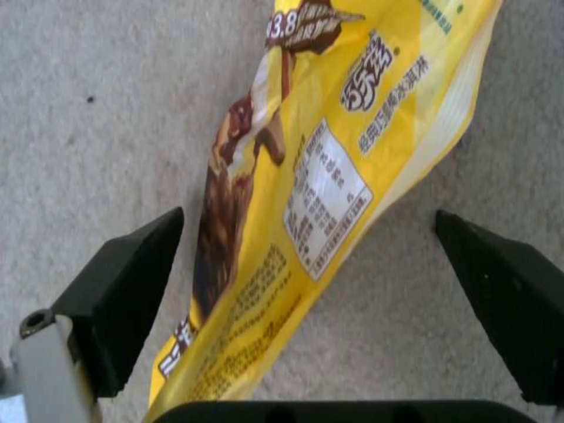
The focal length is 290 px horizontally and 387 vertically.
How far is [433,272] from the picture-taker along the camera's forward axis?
0.130m

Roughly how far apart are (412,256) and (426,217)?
0.015 meters

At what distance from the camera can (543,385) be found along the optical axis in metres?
0.073

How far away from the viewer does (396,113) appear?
0.297 ft

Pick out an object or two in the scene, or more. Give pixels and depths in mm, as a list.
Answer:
- yellow wrapper [316, 177]: 93 mm

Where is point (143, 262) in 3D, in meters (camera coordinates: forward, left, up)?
(0.089, 0.044, -0.012)

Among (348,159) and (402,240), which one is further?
(402,240)

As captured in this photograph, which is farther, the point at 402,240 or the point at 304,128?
the point at 402,240

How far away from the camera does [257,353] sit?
9.1 centimetres

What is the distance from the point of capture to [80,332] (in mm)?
68

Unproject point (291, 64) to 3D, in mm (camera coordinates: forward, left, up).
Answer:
(100, -3, 39)

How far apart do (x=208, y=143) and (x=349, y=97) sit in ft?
0.239

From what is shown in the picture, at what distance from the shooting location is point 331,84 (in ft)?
0.313

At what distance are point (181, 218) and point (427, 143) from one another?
0.319ft

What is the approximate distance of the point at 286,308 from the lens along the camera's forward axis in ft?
0.309

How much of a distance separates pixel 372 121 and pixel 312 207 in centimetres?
2.8

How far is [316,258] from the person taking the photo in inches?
3.69
